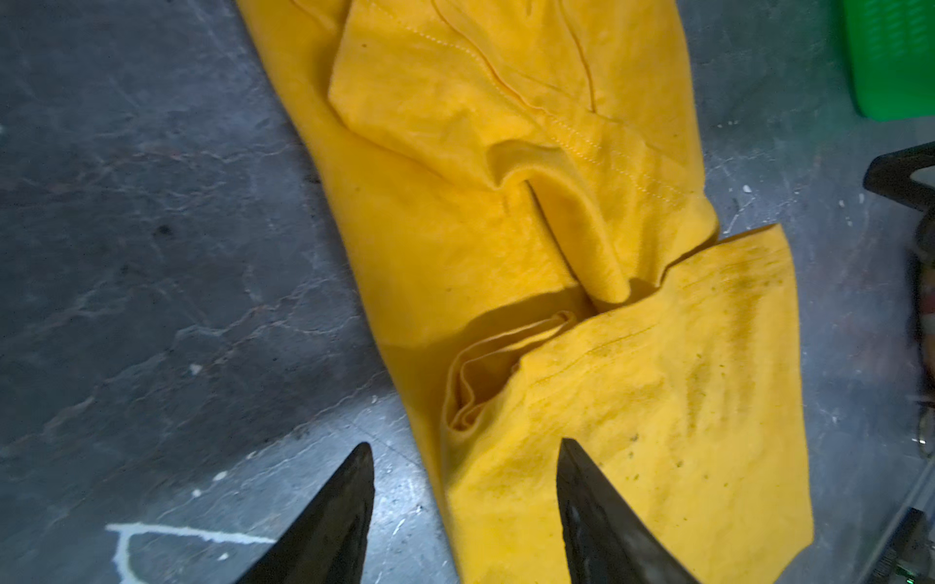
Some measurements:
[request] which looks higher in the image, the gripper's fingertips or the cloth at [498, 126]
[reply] The cloth at [498, 126]
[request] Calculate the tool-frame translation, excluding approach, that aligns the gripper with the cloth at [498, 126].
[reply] Right: 1.2 cm; up: 8.0 cm
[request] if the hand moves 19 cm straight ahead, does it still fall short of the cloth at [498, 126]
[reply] No
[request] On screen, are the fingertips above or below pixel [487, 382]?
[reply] Below
